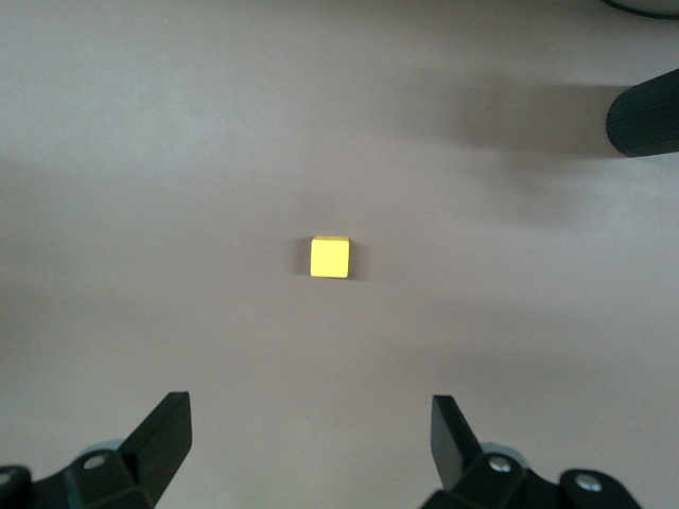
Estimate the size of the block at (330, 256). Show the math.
True span: about 5.5 cm
Edges: (329, 278), (331, 237)
Span in pixels = sqrt((331 - 329)^2 + (278 - 237)^2) = 41 px
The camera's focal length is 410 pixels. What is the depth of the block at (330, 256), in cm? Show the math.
Distance = focal length * true span / span in pixels = 410 * 5.5 / 41 = 55.0 cm
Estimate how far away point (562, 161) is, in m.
0.571
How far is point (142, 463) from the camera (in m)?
0.115
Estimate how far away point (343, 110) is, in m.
0.566
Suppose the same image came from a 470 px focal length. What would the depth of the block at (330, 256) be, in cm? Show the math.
Distance = focal length * true span / span in pixels = 470 * 5.5 / 41 = 63.0 cm
